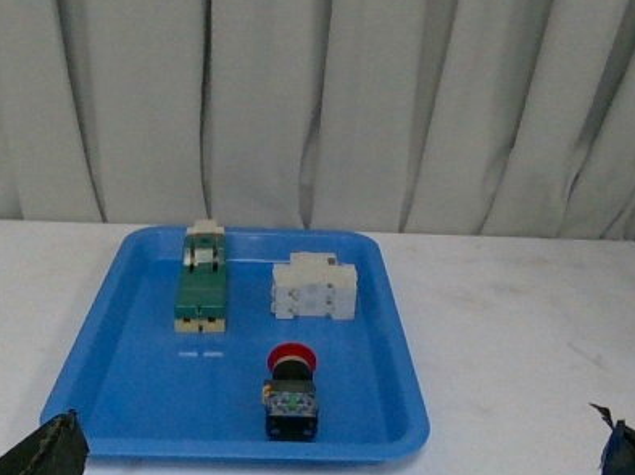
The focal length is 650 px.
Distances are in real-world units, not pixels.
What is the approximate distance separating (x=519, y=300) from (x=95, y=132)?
47.0cm

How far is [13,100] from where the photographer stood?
648mm

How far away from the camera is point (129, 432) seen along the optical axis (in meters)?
0.445

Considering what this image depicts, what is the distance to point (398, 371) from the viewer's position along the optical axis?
1.588 feet

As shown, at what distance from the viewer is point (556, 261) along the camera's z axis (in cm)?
72.5

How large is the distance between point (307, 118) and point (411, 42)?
0.125 metres

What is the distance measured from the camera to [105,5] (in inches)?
23.75

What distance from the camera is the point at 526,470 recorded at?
17.36 inches

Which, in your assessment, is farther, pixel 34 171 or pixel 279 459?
pixel 34 171

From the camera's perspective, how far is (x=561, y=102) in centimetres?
67.1

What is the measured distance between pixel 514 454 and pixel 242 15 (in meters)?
0.452

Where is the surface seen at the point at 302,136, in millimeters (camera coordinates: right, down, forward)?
(-17, -105, 683)

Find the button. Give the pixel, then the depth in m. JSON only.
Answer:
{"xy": [292, 393], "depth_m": 0.447}

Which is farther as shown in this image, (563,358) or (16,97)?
(16,97)

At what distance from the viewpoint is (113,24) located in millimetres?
613

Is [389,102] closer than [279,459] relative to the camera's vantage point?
No

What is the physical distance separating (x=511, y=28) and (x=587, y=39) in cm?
7.1

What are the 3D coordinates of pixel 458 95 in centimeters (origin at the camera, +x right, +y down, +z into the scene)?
(14.2, -14.3, 67.5)
